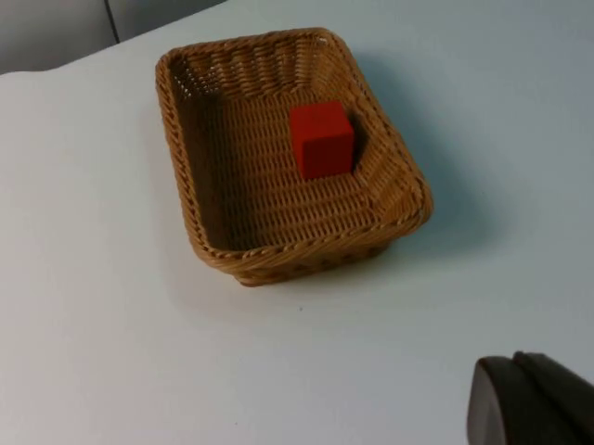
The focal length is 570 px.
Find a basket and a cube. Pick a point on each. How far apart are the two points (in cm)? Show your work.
Basket: at (306, 264), depth ≈ 48.4 cm
Cube: at (322, 139), depth ≈ 52.8 cm
Difference across the image ≈ 11.5 cm
Depth difference = 52.8 − 48.4 = 4.4 cm
Distance = √(difference across the image² + depth difference²) = √(11.5² + 4.4²) = 12.3 cm
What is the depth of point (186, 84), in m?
0.600
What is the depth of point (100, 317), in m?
0.477
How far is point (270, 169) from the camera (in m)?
0.570
